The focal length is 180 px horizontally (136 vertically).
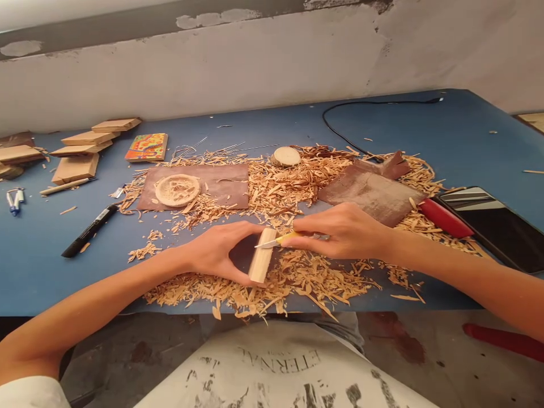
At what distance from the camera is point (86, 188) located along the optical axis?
33.0 cm

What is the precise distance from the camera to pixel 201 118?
18.43 inches

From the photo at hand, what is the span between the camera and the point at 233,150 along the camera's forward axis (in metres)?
0.41

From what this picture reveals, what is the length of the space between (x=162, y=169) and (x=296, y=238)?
334 millimetres

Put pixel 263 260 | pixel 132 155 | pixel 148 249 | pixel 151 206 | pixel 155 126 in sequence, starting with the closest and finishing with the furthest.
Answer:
1. pixel 263 260
2. pixel 148 249
3. pixel 151 206
4. pixel 132 155
5. pixel 155 126

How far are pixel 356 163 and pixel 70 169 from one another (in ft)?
2.03

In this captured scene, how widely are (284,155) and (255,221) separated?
0.19 m

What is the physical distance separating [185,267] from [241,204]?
0.542 ft

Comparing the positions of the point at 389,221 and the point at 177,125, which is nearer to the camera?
the point at 389,221

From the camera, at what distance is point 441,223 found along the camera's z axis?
331 mm

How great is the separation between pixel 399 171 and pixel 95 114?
0.73 metres

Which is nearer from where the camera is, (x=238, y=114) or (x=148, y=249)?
(x=148, y=249)

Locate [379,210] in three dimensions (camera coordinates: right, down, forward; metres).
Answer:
(0.175, 0.015, 0.347)

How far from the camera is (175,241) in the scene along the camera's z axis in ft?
0.95

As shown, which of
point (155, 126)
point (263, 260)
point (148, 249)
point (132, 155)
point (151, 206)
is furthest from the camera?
point (155, 126)

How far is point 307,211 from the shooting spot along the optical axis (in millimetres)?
343

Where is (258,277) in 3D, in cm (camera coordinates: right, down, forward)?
(-1.7, 11.1, 20.5)

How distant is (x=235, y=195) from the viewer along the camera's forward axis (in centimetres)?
33.8

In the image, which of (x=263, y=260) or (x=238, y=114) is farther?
(x=238, y=114)

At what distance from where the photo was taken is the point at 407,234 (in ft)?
0.84

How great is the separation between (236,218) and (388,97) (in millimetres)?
571

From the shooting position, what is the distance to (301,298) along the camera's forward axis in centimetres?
26.8

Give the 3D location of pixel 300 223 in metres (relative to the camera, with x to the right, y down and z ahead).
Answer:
(0.033, 0.032, 0.236)
